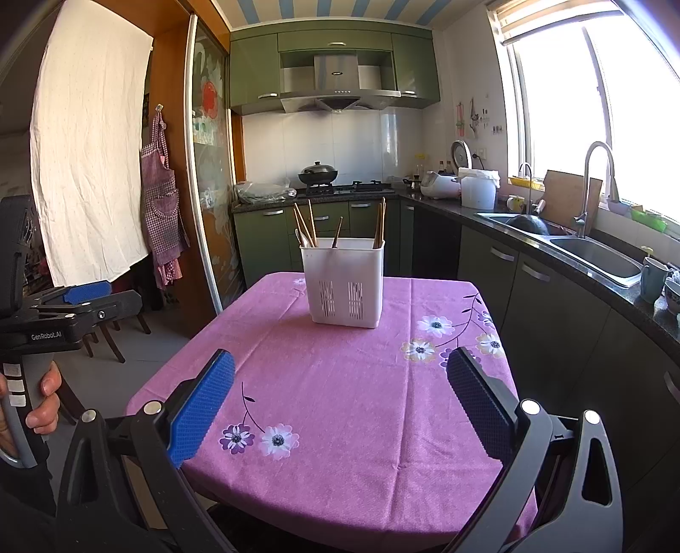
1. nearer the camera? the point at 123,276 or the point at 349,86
the point at 123,276
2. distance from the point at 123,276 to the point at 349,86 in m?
2.3 metres
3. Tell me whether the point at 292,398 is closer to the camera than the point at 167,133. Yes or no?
yes
